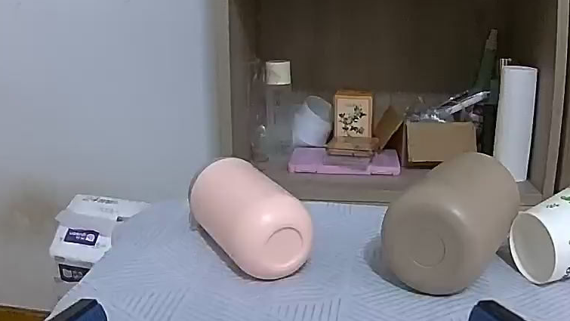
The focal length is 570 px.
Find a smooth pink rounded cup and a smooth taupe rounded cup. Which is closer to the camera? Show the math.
Smooth pink rounded cup: pixel (251, 218), depth ≈ 36.1 cm
Smooth taupe rounded cup: pixel (449, 223), depth ≈ 32.7 cm
Depths: 32.7 < 36.1
Closer to the camera: smooth taupe rounded cup
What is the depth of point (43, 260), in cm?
132.3
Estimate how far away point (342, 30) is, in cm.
99.0
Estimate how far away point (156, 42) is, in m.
1.119
